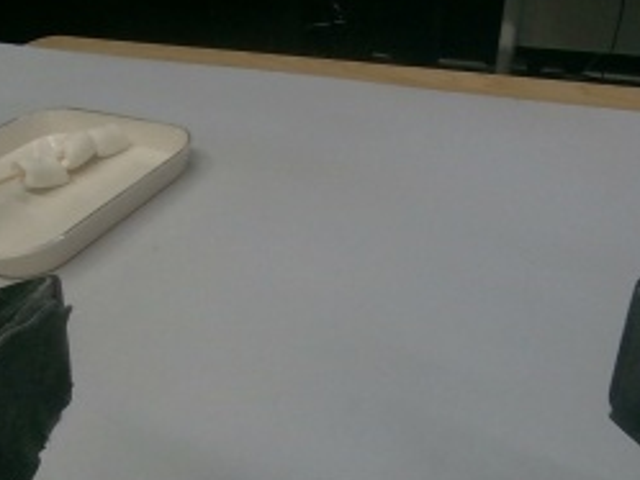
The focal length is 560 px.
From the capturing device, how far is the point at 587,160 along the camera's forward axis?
32.8cm

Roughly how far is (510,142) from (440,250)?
0.397 ft

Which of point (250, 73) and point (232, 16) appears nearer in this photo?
point (250, 73)

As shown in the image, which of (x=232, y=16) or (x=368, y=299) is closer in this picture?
(x=368, y=299)

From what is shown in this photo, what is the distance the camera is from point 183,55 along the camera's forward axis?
606 mm

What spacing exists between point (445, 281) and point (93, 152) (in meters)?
0.248

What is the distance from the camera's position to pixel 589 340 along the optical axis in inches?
8.54

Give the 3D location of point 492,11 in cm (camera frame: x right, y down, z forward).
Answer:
(49.5, -66.1, 168.3)

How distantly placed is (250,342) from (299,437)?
4.9 centimetres

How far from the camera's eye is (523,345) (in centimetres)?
21.7

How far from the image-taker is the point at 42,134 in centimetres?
39.5

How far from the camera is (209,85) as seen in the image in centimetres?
46.6

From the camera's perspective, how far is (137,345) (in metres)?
0.225

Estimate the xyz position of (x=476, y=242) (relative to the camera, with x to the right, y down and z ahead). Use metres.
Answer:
(0.074, 0.002, 0.271)

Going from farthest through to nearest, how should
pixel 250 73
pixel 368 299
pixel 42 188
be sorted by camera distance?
1. pixel 250 73
2. pixel 42 188
3. pixel 368 299

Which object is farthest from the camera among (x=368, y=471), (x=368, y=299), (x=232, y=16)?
(x=232, y=16)

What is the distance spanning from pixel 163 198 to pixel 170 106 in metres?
0.141

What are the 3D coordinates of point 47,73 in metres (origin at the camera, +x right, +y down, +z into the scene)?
(-0.262, -0.160, 0.526)

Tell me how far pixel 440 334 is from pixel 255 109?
0.844 ft

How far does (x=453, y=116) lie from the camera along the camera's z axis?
0.387 metres

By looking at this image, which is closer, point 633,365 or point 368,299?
point 633,365

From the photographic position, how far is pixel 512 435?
185mm

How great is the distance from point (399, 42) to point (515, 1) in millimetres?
408
